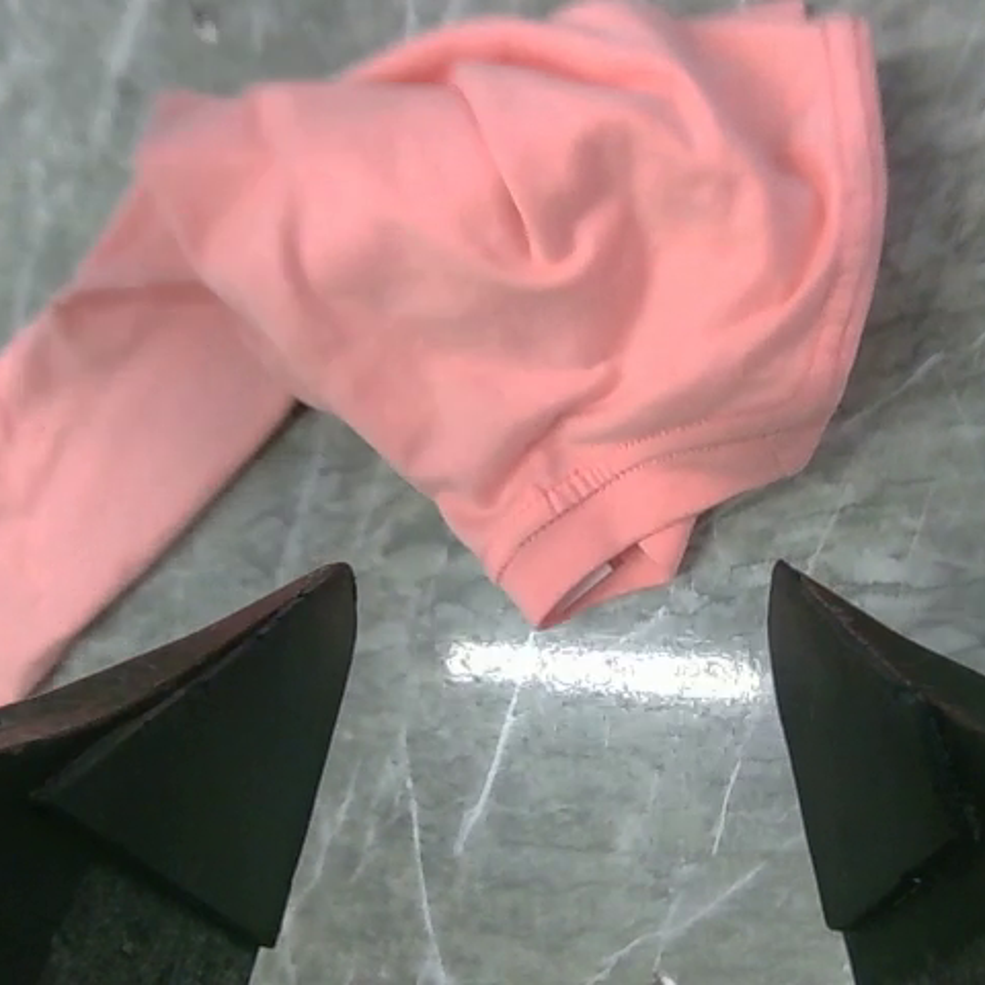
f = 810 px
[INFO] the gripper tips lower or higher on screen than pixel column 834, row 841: higher
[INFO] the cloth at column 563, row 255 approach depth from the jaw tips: 8.4 cm
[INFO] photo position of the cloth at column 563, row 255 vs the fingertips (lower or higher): higher
